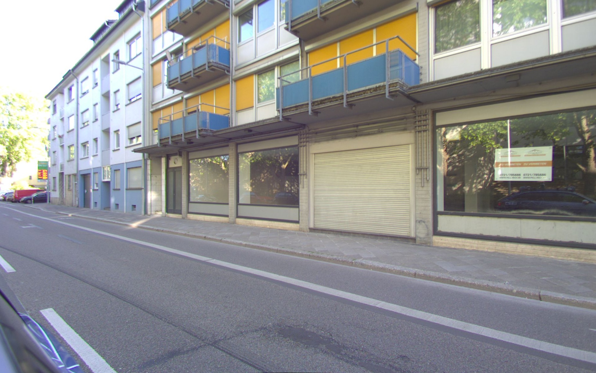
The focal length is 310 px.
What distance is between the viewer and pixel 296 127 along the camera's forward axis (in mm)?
10721

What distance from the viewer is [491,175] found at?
13.6 meters

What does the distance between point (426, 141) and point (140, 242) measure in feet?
28.8

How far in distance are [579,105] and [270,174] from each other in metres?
15.8

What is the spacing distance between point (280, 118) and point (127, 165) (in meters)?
15.3

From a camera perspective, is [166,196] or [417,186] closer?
[417,186]

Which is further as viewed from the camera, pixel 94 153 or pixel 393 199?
pixel 94 153

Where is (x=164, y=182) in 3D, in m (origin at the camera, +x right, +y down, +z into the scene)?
(-7.17, -0.17, 17.22)

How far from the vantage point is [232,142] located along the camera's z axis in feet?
43.2

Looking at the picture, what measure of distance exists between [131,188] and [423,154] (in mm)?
18915

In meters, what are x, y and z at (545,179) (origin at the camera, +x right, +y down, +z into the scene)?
(5.22, -0.13, 6.41)

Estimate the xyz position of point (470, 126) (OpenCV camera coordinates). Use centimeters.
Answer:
(440, -142, 769)

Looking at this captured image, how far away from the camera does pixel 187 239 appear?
1054cm

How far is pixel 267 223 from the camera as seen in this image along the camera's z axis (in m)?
11.8

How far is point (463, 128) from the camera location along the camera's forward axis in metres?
7.90

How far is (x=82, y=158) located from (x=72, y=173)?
2823mm

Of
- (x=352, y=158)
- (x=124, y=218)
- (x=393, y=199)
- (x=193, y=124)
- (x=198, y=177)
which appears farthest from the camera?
(x=124, y=218)

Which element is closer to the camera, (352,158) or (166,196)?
(352,158)

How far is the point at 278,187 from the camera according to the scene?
67.9ft

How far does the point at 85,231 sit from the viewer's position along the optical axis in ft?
41.5

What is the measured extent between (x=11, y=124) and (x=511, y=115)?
9625 cm

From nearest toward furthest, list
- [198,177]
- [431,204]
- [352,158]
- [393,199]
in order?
[431,204] < [393,199] < [352,158] < [198,177]

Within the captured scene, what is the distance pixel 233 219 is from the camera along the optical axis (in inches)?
517
